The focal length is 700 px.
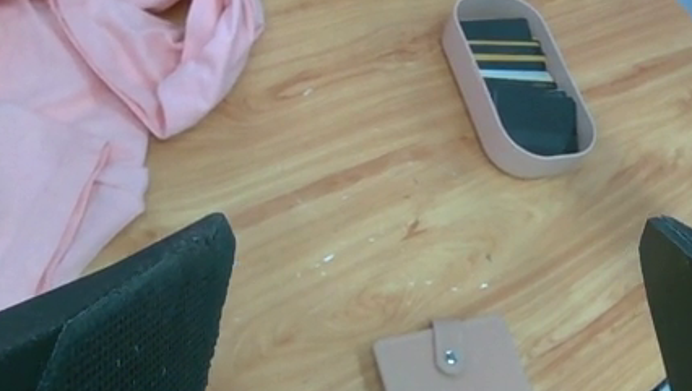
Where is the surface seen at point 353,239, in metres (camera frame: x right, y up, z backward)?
(0.008, -0.033, -0.546)

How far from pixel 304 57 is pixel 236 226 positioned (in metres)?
0.176

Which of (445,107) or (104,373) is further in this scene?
(445,107)

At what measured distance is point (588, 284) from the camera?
22.85 inches

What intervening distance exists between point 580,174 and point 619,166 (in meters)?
0.052

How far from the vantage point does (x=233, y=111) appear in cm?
57.4

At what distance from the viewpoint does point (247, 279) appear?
511 mm

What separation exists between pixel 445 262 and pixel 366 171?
9.8 centimetres

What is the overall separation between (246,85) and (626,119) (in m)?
0.384

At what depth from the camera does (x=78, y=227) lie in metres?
0.488

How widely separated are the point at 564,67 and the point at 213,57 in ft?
1.073

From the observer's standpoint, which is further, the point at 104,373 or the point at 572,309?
the point at 572,309

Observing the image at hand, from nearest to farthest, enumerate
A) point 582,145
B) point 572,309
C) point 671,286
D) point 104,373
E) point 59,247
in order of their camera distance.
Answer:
point 104,373, point 671,286, point 59,247, point 572,309, point 582,145

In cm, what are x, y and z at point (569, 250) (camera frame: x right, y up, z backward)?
(19.3, -4.8, -59.2)

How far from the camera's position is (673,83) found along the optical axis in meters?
0.739

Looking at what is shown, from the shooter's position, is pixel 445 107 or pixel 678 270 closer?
pixel 678 270

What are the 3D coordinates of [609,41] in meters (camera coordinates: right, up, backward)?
(0.296, 0.172, -0.746)

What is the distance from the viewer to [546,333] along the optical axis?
54.8 centimetres

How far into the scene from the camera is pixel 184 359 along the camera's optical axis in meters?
0.128

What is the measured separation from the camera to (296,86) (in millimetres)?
602

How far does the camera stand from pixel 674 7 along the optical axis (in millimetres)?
815

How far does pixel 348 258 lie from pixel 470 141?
0.550 ft

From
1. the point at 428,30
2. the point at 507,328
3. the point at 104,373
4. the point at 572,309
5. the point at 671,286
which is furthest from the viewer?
the point at 428,30
